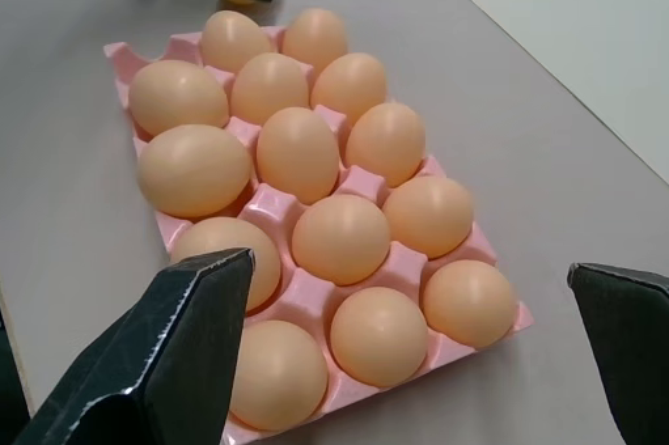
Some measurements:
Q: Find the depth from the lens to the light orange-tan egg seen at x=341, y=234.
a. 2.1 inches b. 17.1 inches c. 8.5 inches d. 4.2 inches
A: c. 8.5 inches
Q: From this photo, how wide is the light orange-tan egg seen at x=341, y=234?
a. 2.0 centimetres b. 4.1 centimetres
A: b. 4.1 centimetres
